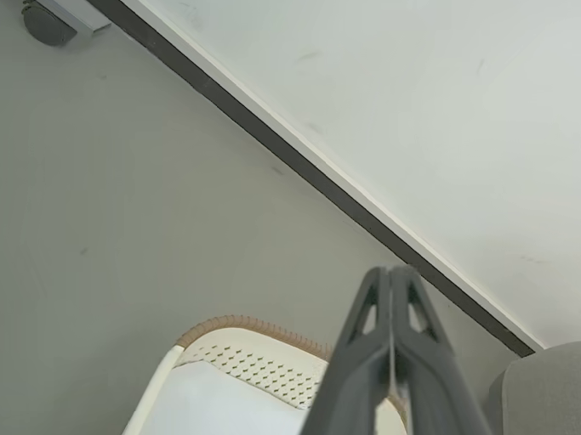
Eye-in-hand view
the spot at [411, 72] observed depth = 638 mm
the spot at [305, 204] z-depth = 796 mm
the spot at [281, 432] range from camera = 486 mm
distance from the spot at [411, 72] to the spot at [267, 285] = 398 mm
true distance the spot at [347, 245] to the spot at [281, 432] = 389 mm
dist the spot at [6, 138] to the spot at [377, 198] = 552 mm
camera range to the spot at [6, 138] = 567 mm
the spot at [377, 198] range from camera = 796 mm
